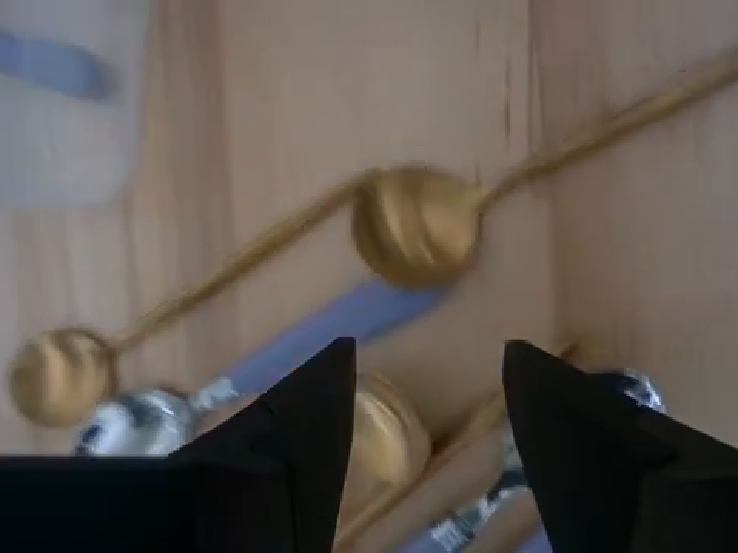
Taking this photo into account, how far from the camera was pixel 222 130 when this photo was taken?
0.189 meters

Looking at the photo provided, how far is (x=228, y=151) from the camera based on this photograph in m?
0.189

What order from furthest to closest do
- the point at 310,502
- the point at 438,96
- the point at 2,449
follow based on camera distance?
the point at 2,449
the point at 438,96
the point at 310,502

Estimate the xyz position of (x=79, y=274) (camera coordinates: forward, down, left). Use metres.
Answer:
(0.217, -0.001, 0.123)

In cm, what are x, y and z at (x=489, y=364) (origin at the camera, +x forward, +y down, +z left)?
(16.1, 2.9, -3.9)

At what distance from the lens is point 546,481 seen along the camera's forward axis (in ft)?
0.274

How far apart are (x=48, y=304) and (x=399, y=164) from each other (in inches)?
6.64

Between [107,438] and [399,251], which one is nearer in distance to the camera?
[399,251]

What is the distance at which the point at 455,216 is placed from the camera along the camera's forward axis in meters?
0.152

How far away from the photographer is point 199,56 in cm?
19.1

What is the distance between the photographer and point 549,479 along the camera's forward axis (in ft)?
0.270

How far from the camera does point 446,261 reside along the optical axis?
0.495ft

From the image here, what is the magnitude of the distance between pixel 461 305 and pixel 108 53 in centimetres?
17.3

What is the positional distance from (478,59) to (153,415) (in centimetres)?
17.4

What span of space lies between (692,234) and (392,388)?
0.336ft

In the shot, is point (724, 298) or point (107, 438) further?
point (107, 438)

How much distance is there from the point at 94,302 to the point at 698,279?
22.4cm

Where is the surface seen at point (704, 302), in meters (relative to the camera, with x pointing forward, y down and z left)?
(0.139, 0.008, -0.097)

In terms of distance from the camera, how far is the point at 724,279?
0.449 feet

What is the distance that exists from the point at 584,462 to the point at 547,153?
10.6 cm

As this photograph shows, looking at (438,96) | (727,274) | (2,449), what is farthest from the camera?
(2,449)

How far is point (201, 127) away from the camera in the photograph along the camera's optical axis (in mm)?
192

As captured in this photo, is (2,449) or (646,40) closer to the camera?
(646,40)
